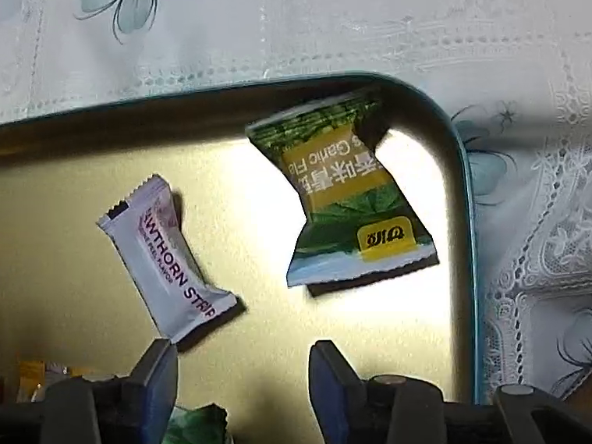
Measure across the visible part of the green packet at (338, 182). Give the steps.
True size: about 6.5 cm
Endpoints: (317, 100), (363, 275)
Apparent size = sqrt((363 - 317)^2 + (275 - 100)^2) = 181 px
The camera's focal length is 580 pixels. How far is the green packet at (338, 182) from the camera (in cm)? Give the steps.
Depth = focal length * true size / apparent size = 580 * 6.5 / 181 = 20.8 cm
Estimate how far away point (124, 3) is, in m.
0.275
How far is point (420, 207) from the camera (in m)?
0.209
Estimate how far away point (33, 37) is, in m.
0.293
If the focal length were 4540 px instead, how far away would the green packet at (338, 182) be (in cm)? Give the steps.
Depth = focal length * true size / apparent size = 4540 * 6.5 / 181 = 163.0 cm
